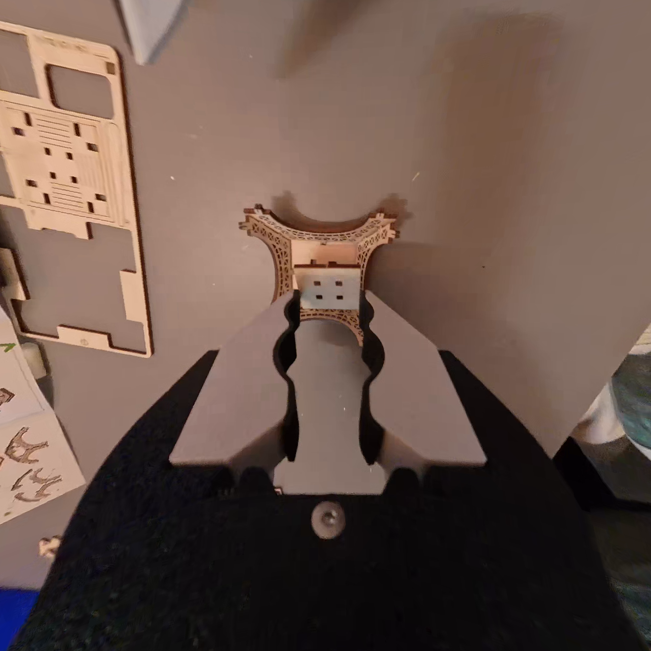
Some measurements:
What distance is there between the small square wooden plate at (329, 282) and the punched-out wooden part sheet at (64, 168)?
15.1 centimeters.

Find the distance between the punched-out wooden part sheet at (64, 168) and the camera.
15.0 centimeters.

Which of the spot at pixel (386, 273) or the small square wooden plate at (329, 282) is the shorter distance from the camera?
The small square wooden plate at (329, 282).

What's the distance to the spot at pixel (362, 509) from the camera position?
5.1 centimeters.

